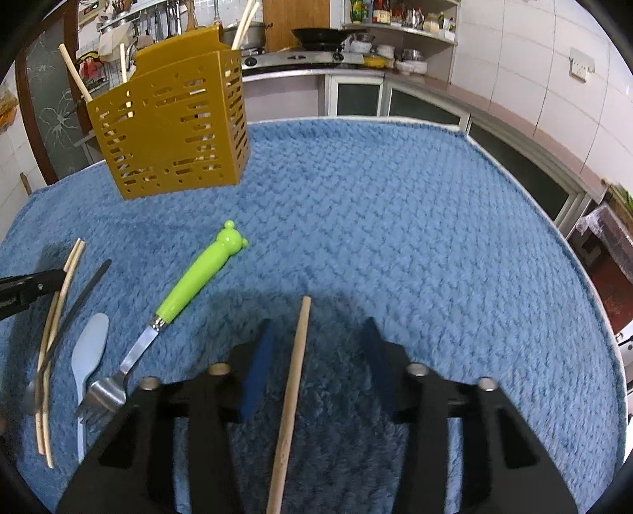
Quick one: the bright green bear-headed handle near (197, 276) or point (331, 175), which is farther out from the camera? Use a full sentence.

From the camera's viewpoint, the farther of point (331, 175) and the bright green bear-headed handle near (197, 276) is point (331, 175).

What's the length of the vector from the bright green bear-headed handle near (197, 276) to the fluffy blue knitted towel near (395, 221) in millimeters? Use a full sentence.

The distance separating the bright green bear-headed handle near (197, 276) and the fluffy blue knitted towel near (395, 221) is roughly 152 mm.

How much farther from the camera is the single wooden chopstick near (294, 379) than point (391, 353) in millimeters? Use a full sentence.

The distance from the camera to the single wooden chopstick near (294, 379) exceeds that to point (391, 353) by 22 mm.

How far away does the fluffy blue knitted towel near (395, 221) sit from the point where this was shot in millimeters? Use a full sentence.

Seen from the camera, the fluffy blue knitted towel near (395, 221) lies at a depth of 188 mm.

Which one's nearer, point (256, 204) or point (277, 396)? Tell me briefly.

Depth-wise, of point (256, 204) and point (277, 396), the nearer is point (277, 396).

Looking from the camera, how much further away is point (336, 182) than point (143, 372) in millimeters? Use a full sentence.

The camera's distance to point (336, 182) is greater than its distance to point (143, 372) by 115 mm.

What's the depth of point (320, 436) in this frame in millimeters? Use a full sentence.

In this image, the depth of point (320, 436) is roughly 93 mm.

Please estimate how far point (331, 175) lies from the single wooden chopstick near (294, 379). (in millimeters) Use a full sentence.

The actual distance between point (331, 175) and the single wooden chopstick near (294, 379) is close to 188 mm.

